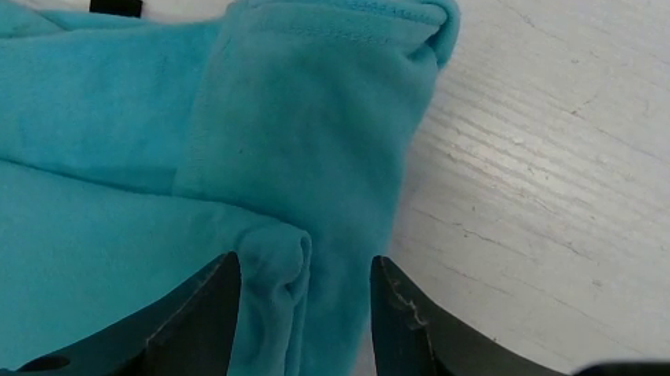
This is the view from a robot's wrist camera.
Operator: To put the teal cloth near (80, 158) at the image centre by turning the camera, should the camera turn right or left?
Robot: left
Operator: Does a rightward nudge carry the teal cloth near (80, 158) away from the centre or toward the centre of the image?
Robot: toward the centre
Operator: Suppose the small black tag near (110, 2) were carried across to the other side of the gripper. Would the gripper then be to the right of it, as the camera sees it?
Robot: no
Operator: Starting at the middle of the photo, does the path to the small black tag near (110, 2) head away from or towards the right border?
Robot: away from
